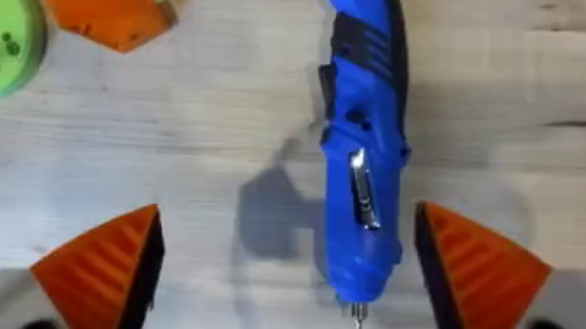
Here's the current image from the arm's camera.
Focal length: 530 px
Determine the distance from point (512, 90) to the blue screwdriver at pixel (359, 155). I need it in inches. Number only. 4.6
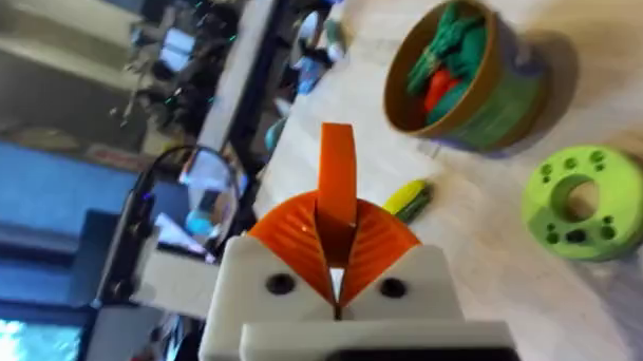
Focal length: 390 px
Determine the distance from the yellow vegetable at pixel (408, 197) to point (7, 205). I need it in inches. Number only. 130.4
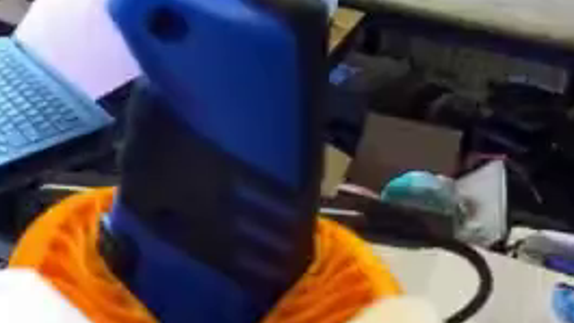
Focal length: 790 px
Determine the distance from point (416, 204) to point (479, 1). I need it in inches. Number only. 48.7
